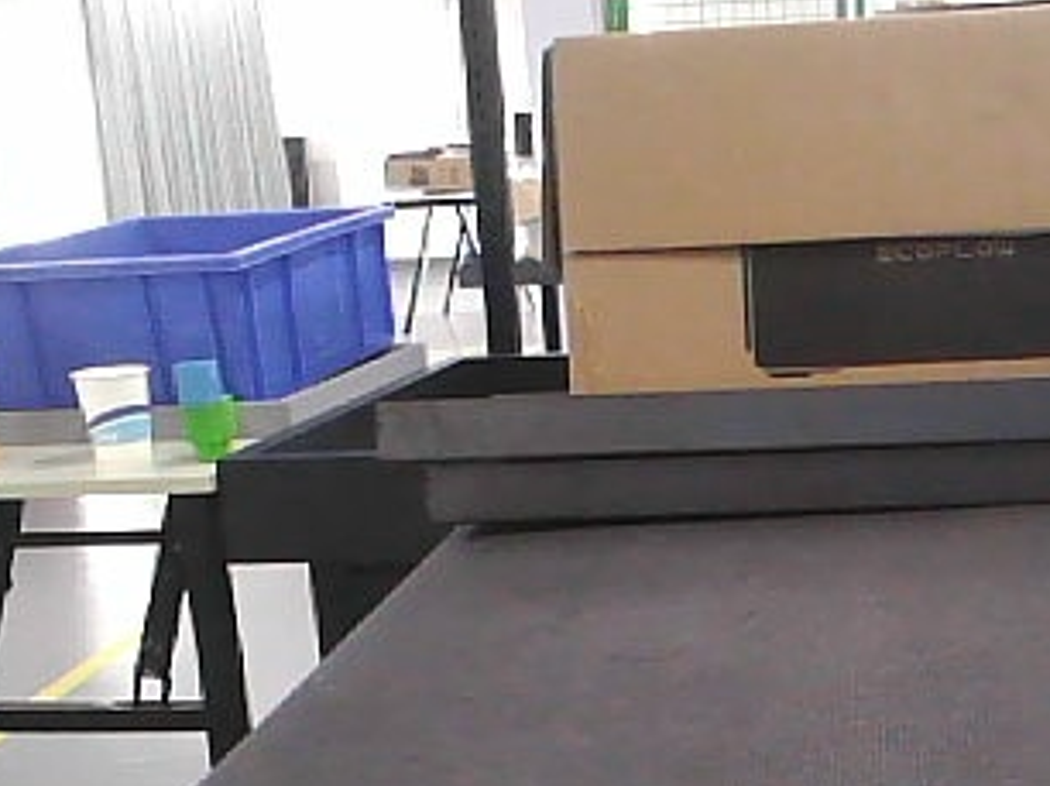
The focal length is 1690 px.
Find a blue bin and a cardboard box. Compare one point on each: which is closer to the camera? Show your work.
Blue bin: pixel (279, 296), depth ~ 167.1 cm
Cardboard box: pixel (1010, 193), depth ~ 99.2 cm
Depths: 99.2 < 167.1
Closer: cardboard box
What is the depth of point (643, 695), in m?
0.738
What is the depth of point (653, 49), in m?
1.014
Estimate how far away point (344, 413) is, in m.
1.653
